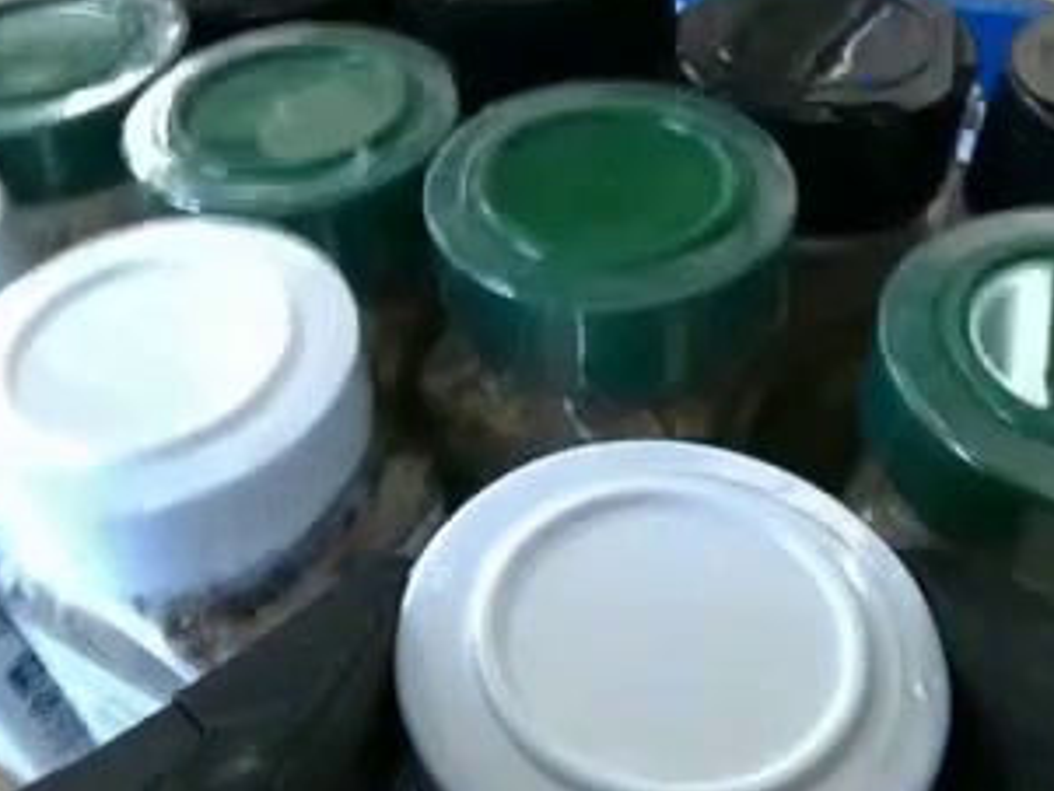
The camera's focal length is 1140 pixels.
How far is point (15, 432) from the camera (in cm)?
11.1
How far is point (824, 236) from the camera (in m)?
0.151
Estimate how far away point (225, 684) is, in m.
0.076
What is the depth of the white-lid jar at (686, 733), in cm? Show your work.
Actual size ≈ 4.0 cm
Endpoints: (411, 733), (947, 733)
Size in the image = 947 − 411 = 536 px
Distance from the camera = focal length × actual size / size in the image = 1140 × 4.0 / 536 = 8.5 cm
